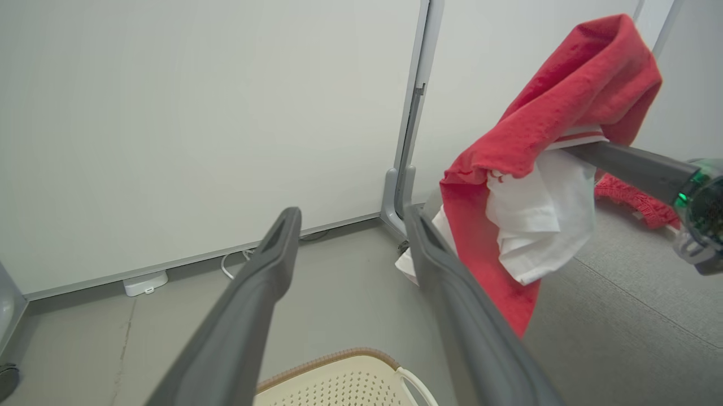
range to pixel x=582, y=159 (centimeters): 17.8
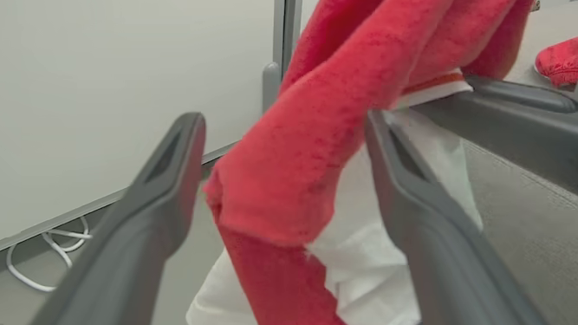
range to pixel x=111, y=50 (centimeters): 63.5
